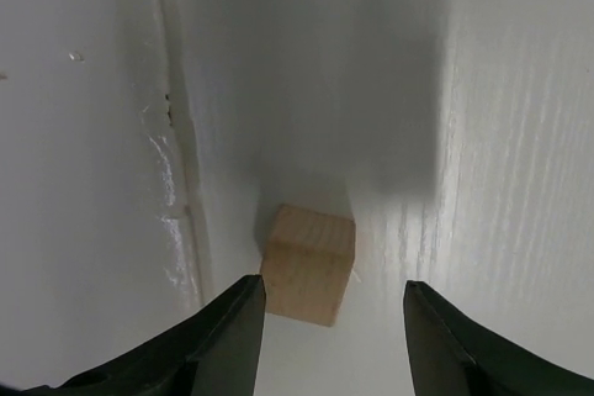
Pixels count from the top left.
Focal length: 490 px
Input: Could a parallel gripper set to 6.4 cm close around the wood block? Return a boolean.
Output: True
